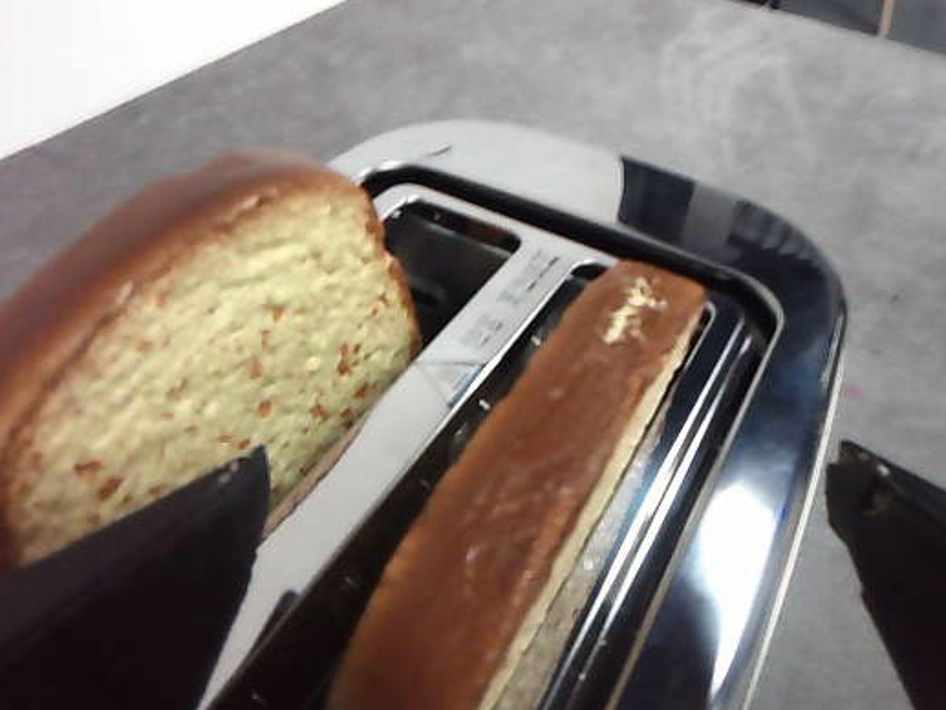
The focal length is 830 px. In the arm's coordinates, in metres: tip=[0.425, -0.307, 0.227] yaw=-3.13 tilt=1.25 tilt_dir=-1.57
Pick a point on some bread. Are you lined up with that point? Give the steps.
Bread: at (473, 579)
Spot straight below the gripper: (553, 472)
Gap right in the picture ≈ -0.010 m
Gap up in the picture ≈ -0.025 m
Picture right, in the arm's axes = (cos(yaw), sin(yaw)) = (cos(-3.13), sin(-3.13)) = (-1.000, -0.012)
Picture up, in the arm's axes = (-sin(yaw), cos(yaw)) = (0.012, -1.000)
Move = gap right * picture right + gap up * picture up = -0.010 * (-1.000, -0.012) + (-0.025) * (0.012, -1.000) = (0.010, 0.025) m
New position = tip + move = (0.425, -0.307) + (0.010, 0.025) = (0.435, -0.282) m
Length of the move = sqrt(0.010^2 + 0.025^2) = 0.027 m
Lined up (within 0.02 m)? 0.027 >= 0.02, so no
